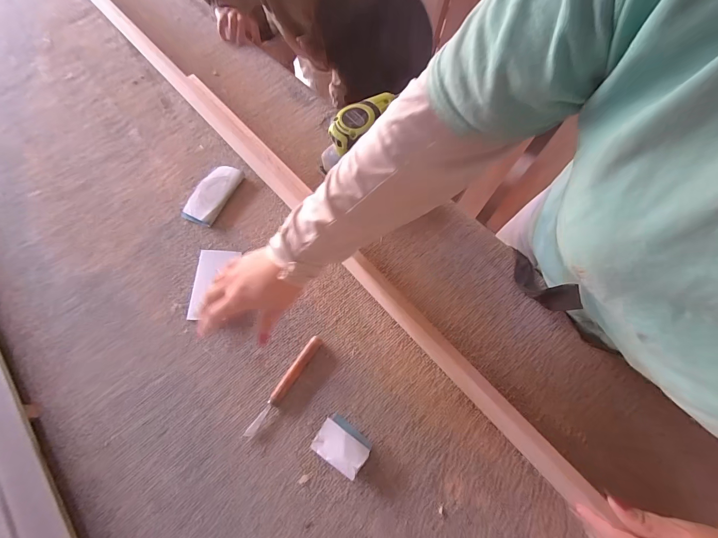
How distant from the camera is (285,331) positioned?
47.0cm

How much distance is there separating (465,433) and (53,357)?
0.59 meters

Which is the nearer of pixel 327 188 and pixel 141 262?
pixel 327 188

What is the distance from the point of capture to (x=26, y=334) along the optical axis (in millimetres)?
475

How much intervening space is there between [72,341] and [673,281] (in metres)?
0.68

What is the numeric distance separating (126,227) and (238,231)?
19.6 centimetres

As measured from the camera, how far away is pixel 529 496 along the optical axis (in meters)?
0.38

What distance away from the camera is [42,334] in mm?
473

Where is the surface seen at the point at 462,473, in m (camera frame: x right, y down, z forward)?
(0.129, 0.254, 0.390)

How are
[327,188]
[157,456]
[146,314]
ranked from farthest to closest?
[146,314] → [157,456] → [327,188]

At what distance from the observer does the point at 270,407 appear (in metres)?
0.43

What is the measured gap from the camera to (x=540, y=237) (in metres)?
0.46

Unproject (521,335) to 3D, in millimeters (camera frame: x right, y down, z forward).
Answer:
(229, 94, 443)

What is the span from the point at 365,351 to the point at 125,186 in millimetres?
520

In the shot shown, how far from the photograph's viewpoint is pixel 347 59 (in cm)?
100.4

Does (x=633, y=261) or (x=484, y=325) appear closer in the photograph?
(x=633, y=261)

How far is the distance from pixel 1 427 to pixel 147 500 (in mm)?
227

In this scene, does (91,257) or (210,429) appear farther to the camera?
(91,257)

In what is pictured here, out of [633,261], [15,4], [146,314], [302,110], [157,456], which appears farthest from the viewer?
[15,4]

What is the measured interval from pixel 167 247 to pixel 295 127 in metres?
0.32

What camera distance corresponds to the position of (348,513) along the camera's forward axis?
1.260 ft

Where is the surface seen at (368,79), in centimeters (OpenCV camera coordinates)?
(3.2, -66.2, 109.8)

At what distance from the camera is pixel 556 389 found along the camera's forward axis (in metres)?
0.42
